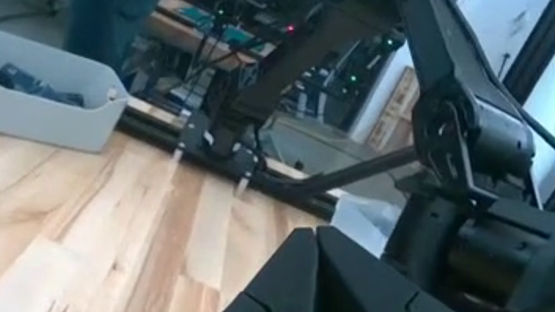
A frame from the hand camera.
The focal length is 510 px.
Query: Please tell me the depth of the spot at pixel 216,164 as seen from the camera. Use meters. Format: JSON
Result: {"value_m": 0.770}
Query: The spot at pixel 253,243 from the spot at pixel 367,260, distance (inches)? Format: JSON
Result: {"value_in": 22.0}
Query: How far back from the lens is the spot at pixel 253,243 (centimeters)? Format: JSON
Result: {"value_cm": 63.7}
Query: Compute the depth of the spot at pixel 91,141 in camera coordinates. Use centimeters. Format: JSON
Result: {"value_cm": 64.5}
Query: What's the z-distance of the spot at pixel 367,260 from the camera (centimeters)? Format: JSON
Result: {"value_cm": 8.7}
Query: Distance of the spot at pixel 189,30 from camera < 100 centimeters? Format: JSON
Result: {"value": false}
